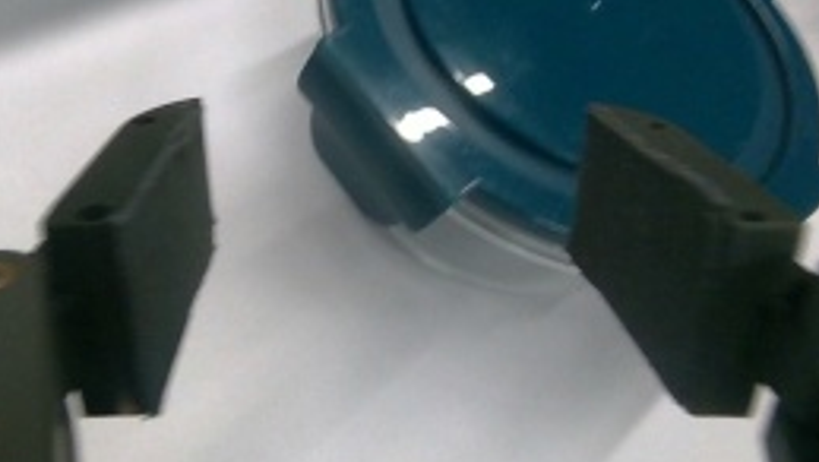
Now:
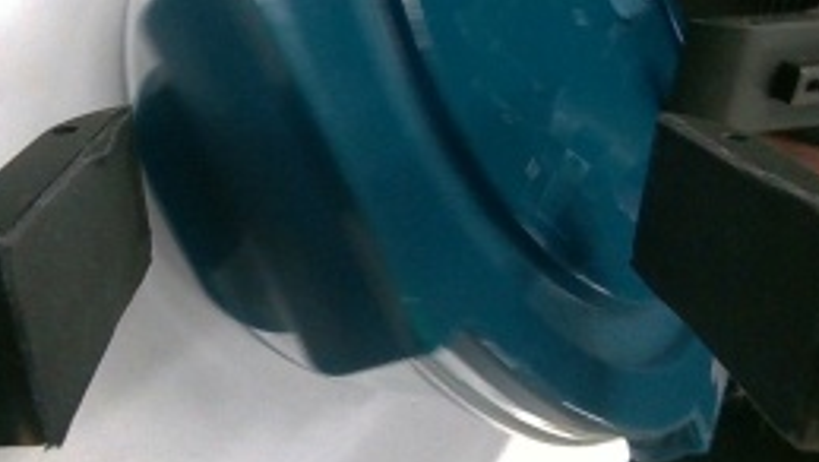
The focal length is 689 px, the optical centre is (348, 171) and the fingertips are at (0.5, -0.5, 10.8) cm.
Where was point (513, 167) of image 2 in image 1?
[547, 129]
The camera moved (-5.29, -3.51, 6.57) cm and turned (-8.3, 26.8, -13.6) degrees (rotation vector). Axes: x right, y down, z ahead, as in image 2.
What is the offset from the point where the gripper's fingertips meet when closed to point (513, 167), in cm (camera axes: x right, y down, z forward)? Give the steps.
In image 1: (547, 129)
Lens distortion: small
Corrected for the turn = (547, 129) rotated by (8.3, -26.8, 13.6) degrees = (237, 38)
Shift in x = 237 - 513 = -276 px
Pixels from centre = 237 - 348 = -111 px
Depth = (focal length * move right - pixels from centre * move ahead) / shift = (689 * (-5.29) - (-111) * 6.57) / (-276) = (-3644.81 - (-729.27)) / (-276) = -2915.54 / (-276) = 10.6 cm
Right of the camera = (x - centre x) * depth / focal length = (513 - 348) * 10.6 / 689 = 2.5 cm
Down from the camera = (y - centre y) * depth / focal length = (167 - 171) * 10.6 / 689 = -0.1 cm
Offset = (right, down, depth) - fingertips = (2.5, -0.1, 10.6) - (0.5, -0.5, 10.8) = (2.0, 0.4, -0.2) cm
Between the fingers? maybe
